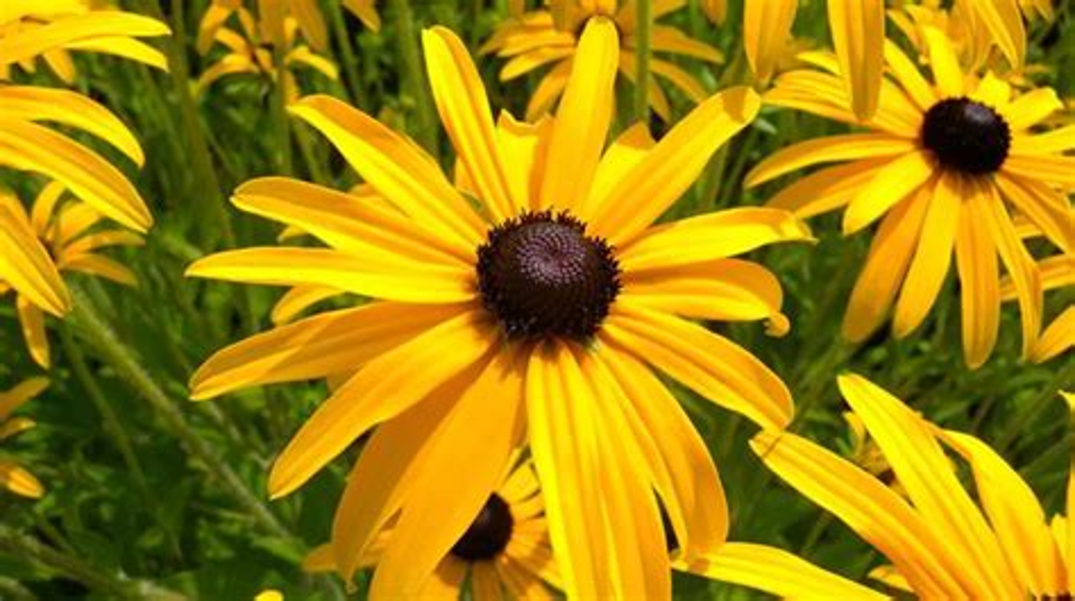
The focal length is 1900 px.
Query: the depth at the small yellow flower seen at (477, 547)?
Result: approx. 29.1 cm
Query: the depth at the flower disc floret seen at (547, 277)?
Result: approx. 23.2 cm
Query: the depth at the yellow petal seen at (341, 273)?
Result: approx. 22.7 cm
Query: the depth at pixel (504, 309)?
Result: approx. 23.4 cm
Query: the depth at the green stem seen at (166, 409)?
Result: approx. 27.5 cm
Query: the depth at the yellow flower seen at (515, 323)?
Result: approx. 23.3 cm
